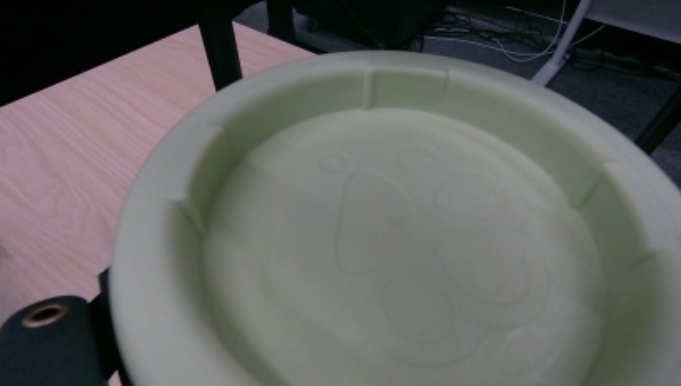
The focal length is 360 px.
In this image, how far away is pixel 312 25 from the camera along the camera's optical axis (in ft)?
6.014

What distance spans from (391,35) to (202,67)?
4.236 ft

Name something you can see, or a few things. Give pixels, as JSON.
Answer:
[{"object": "plate", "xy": [403, 238]}]

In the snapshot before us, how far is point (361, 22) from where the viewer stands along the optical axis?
161.9cm

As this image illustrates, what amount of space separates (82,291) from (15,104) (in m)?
0.293

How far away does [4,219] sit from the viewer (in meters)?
0.310

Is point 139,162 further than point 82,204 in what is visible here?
Yes

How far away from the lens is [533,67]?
1.636 m

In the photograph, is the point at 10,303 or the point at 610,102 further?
the point at 610,102

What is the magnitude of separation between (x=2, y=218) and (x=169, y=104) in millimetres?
193

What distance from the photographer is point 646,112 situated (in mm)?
1471

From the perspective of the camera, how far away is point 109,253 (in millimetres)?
291

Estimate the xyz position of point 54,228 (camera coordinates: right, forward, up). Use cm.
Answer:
(-24.4, 30.5, -3.0)

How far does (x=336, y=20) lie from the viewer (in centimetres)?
168.4

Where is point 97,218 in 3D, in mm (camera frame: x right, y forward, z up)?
(-212, 313, -22)

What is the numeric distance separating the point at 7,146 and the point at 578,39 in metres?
1.958

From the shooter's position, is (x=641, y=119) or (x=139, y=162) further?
(x=641, y=119)

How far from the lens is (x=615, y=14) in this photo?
1.427m
